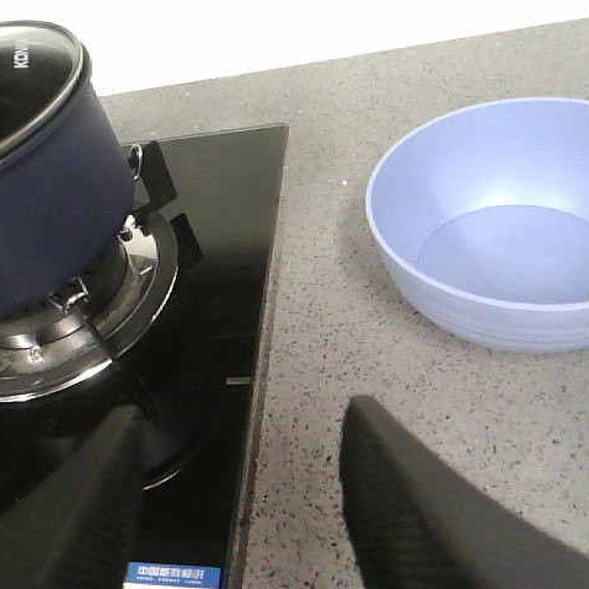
Suppose the burner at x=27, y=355 stays put and the gripper edges left from the camera's view. Does the gap between them shrink?
Answer: yes
Should the gripper head right in the camera's view if it wants to get sideways closer to the burner?
Answer: no
If the light-blue bowl at x=501, y=204 were pushed directly away from the centre of the photo, which way would it move in the image, right or left?
Answer: right
